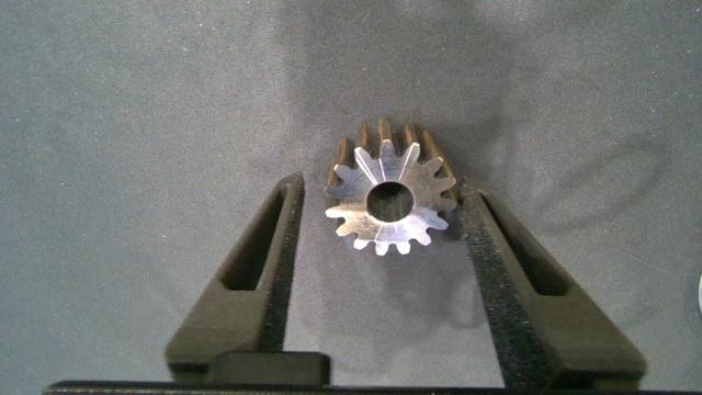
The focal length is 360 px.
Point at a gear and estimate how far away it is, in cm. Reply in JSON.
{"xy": [388, 196], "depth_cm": 12.4}
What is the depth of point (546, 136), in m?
0.130
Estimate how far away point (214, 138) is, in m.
0.137
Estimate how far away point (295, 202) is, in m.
0.111
